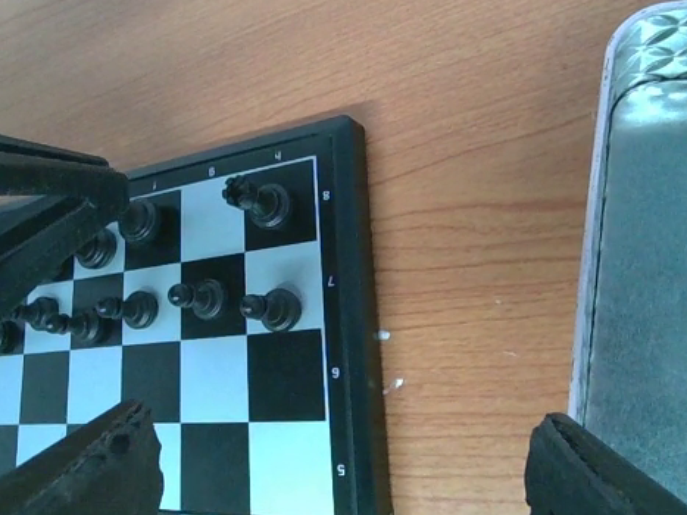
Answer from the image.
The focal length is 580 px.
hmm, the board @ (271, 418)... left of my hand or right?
left
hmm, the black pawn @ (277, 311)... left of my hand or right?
left
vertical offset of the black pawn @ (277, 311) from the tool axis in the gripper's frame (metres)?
down: 0.045 m
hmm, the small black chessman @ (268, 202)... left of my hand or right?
left
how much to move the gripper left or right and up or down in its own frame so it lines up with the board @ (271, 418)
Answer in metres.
left: 0.027 m, down: 0.080 m
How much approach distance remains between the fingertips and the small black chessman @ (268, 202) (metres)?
0.125 m
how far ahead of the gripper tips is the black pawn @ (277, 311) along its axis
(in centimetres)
9.8 cm
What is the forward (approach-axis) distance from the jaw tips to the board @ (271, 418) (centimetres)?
8.1 cm
